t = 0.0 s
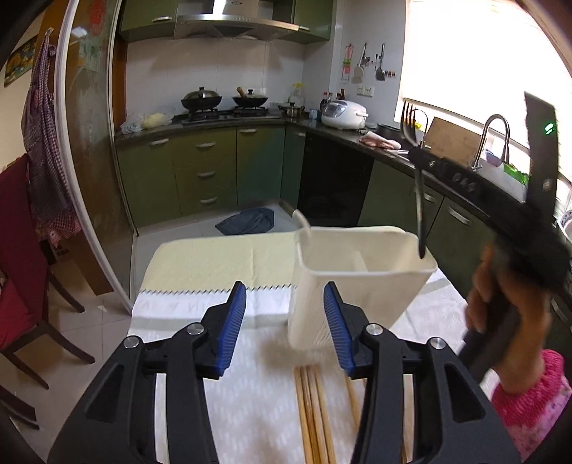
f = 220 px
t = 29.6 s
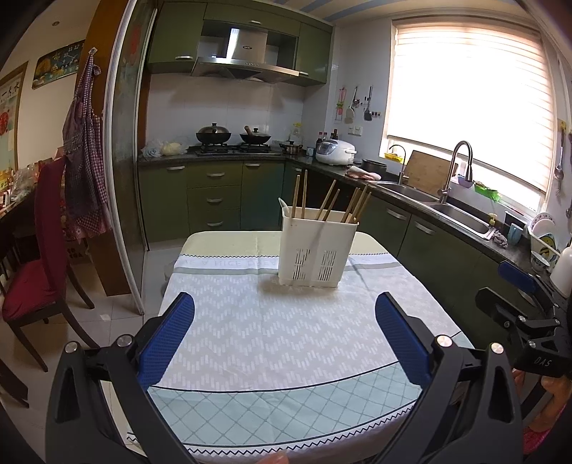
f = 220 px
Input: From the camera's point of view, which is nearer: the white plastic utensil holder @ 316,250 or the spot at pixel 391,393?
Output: The spot at pixel 391,393.
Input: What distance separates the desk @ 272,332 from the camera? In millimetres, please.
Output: 349 mm.
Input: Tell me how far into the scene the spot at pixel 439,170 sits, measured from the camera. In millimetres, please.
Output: 1194 mm.
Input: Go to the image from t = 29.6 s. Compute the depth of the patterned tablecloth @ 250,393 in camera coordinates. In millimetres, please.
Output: 241 mm.
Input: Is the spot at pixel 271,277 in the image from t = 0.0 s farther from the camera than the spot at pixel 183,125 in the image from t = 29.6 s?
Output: No.
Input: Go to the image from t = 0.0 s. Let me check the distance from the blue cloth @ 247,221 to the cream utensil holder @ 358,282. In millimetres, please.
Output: 1654 mm.
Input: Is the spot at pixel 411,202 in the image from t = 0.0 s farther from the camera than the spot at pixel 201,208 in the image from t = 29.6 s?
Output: No.
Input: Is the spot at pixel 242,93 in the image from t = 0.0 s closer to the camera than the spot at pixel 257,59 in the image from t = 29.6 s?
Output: Yes.
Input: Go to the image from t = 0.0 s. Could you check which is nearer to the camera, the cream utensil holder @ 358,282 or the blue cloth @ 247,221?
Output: The cream utensil holder.
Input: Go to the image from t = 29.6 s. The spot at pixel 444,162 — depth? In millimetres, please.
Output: 1163 mm.
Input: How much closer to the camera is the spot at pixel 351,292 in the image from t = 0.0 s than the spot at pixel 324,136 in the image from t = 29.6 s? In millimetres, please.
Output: 1907 mm.
